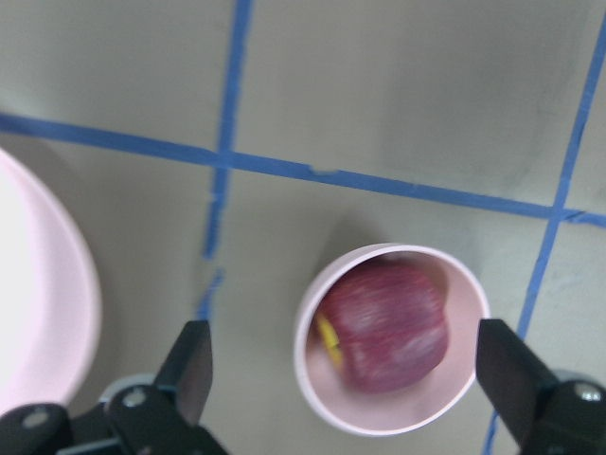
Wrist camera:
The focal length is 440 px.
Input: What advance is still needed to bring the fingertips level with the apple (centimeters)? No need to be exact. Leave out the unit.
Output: 8
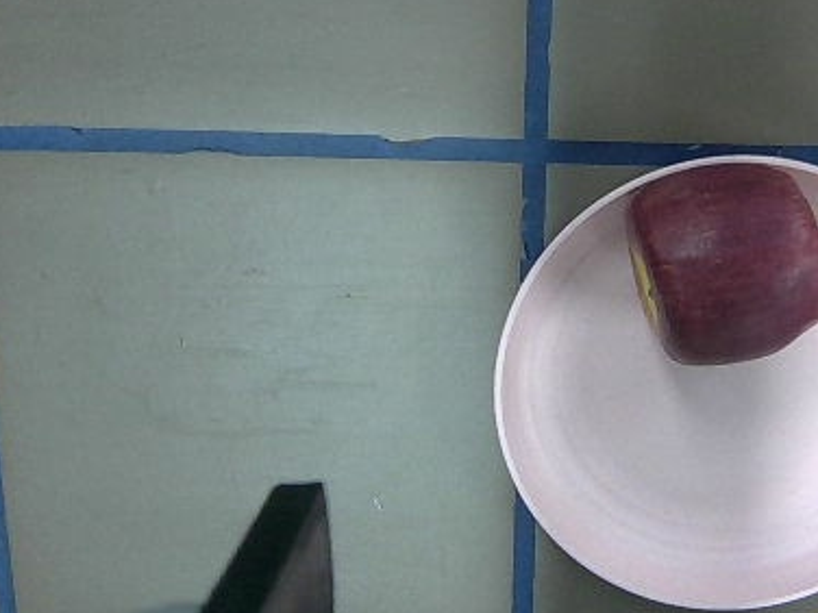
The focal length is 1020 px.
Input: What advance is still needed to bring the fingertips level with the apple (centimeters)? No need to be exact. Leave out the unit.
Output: 20
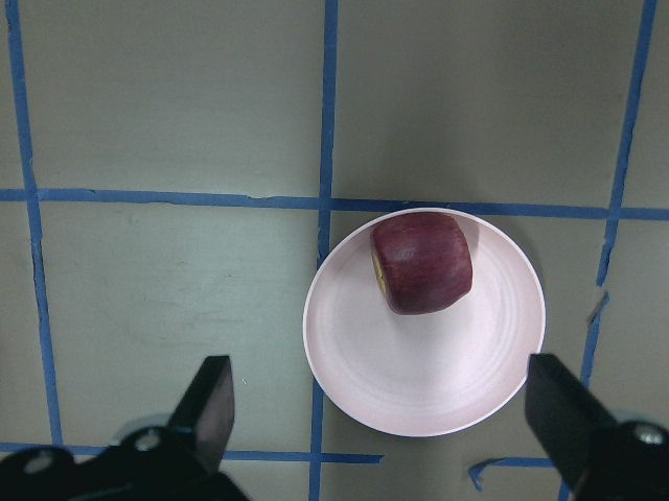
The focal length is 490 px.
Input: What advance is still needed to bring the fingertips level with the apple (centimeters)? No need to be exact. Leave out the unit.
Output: 18
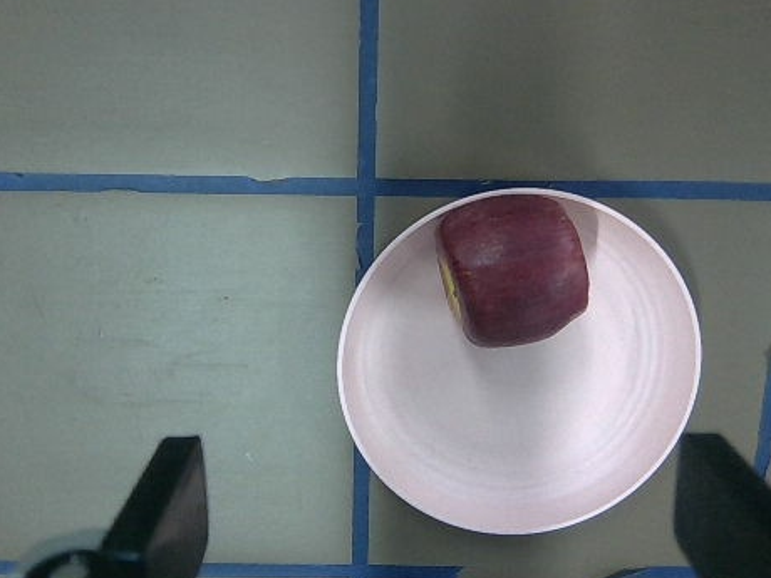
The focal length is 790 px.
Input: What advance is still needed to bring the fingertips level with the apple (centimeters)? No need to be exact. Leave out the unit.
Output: 21
